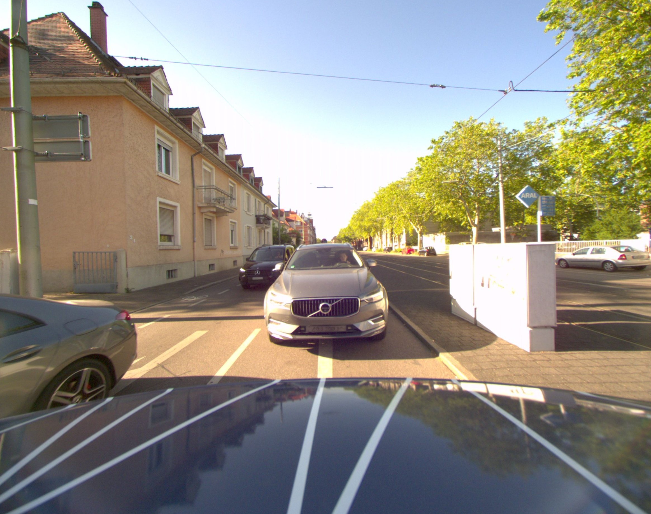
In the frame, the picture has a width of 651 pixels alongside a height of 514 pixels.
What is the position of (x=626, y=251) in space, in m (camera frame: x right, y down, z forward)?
(15.97, -0.29, 13.66)

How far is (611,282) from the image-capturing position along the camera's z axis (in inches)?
391

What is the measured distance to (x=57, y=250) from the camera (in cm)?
914

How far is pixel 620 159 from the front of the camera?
12.6m

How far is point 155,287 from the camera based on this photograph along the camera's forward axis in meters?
10.7

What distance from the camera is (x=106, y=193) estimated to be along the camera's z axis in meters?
9.06

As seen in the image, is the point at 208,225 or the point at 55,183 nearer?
the point at 55,183

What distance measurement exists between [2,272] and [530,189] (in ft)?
106

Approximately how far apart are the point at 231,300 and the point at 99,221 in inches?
223

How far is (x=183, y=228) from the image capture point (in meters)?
13.0

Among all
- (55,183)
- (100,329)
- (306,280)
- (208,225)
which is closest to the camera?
(100,329)

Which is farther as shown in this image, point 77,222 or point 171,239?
point 171,239

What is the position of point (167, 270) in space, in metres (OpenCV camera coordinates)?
(-7.20, 0.61, 11.58)

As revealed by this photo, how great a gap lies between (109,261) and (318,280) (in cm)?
904

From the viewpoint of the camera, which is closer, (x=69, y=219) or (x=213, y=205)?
(x=69, y=219)

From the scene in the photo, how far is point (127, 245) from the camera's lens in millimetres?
9297

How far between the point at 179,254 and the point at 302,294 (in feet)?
36.9

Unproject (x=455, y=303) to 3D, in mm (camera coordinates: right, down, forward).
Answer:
(2567, 925, 5107)

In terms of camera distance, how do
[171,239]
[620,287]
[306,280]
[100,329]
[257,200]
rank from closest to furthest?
[100,329], [306,280], [620,287], [171,239], [257,200]

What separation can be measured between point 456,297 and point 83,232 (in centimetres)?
1215

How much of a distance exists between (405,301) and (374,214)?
5980cm

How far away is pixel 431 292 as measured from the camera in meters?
8.30

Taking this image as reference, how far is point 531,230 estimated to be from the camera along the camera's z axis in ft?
132
